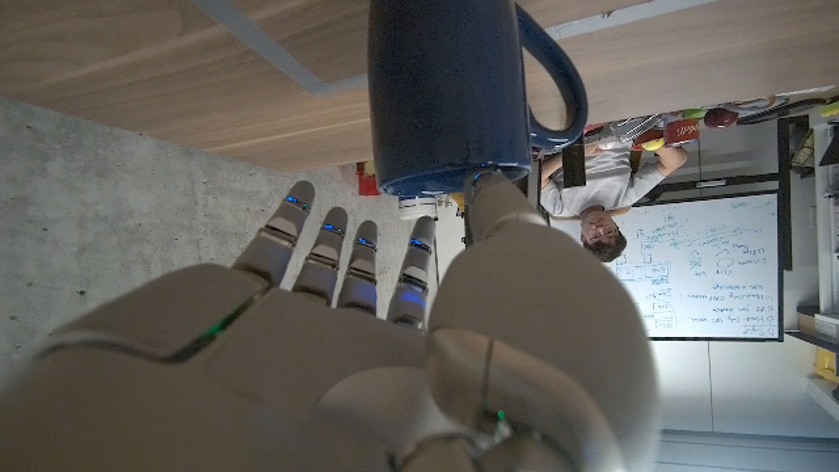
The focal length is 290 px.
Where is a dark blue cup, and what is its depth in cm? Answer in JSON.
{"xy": [455, 125], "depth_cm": 12.0}
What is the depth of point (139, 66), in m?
0.207
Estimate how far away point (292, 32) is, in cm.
18.9
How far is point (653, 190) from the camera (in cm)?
178.2
